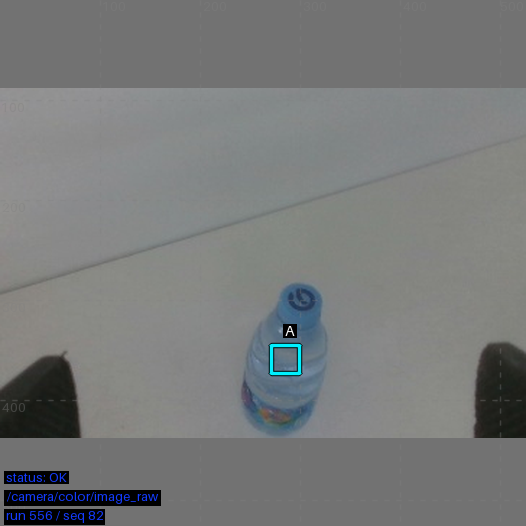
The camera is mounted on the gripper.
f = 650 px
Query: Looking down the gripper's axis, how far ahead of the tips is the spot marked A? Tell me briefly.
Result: 30.7 cm or so.
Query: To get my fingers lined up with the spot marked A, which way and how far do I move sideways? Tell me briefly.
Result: Roughly 1.9 cm to the right for the spot marked A.
